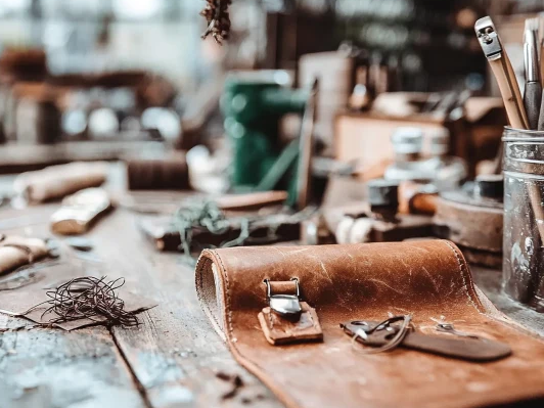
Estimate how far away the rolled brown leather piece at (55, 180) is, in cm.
101.6
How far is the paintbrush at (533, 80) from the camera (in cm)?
57.9
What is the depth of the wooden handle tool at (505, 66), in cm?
57.5
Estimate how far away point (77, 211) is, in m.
0.863
